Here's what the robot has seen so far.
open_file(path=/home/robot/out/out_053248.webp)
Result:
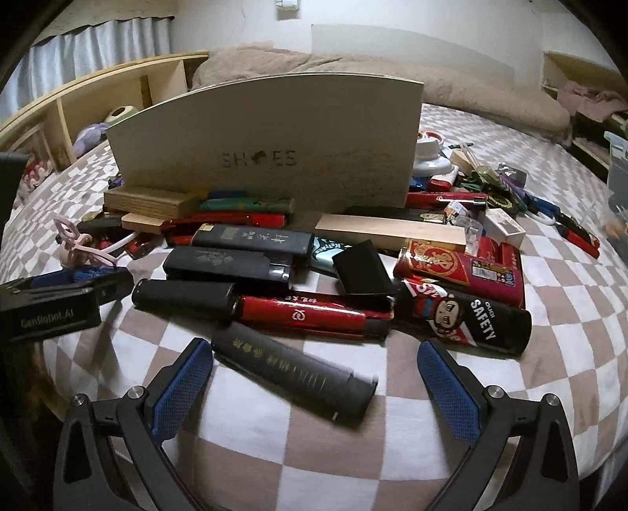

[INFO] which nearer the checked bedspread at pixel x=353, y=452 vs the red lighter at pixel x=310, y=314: The checked bedspread
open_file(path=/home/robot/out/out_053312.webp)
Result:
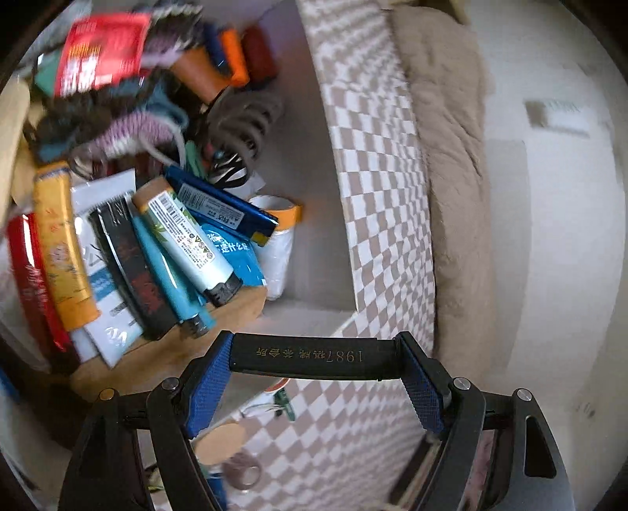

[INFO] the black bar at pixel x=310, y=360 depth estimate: 9.6 centimeters
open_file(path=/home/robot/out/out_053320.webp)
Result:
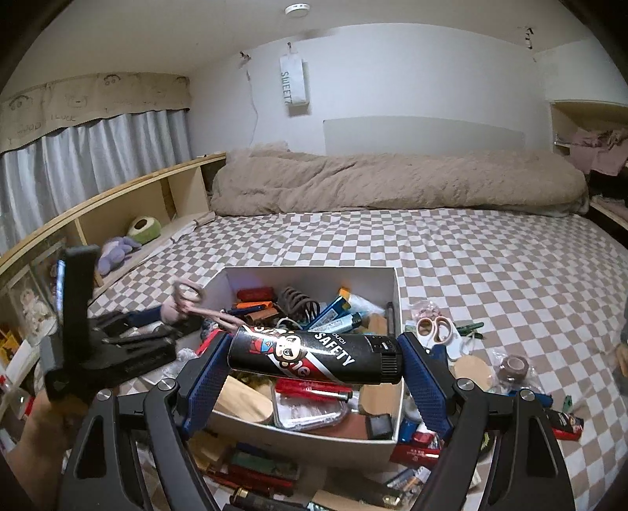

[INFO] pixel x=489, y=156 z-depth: 80.7 centimeters
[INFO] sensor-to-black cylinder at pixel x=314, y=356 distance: 9.4 centimeters
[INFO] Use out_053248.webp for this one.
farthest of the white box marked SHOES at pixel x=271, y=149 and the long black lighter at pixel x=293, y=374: The white box marked SHOES
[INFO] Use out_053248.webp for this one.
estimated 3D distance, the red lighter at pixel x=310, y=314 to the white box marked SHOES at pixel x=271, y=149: 13.0 centimeters
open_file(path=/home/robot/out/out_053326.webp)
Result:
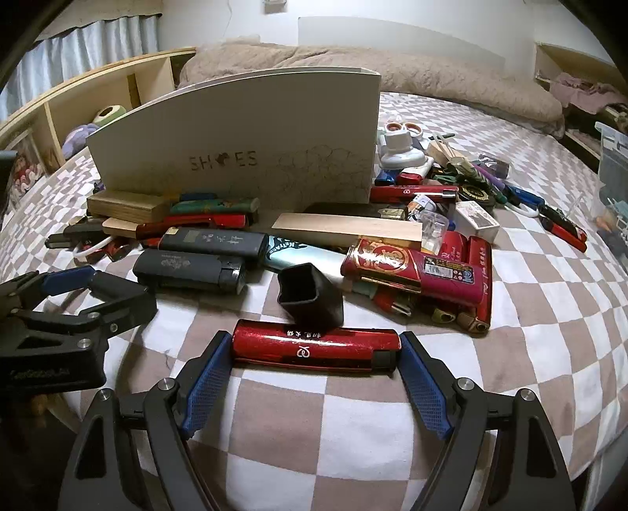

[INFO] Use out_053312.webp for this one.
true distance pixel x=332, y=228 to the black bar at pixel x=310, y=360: 10.6 centimeters
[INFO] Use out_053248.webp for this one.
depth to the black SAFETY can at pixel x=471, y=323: 9.9 centimeters
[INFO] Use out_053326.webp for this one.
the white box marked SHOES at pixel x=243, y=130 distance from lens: 15.2 centimeters
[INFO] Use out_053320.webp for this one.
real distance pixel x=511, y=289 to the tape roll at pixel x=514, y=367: 25.3 centimeters
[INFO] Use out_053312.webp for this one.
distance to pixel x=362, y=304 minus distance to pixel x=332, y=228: 24.2 centimeters
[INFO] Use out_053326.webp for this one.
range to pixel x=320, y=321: 10.9 centimeters
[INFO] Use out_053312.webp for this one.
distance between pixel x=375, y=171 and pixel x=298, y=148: 29.9 centimeters
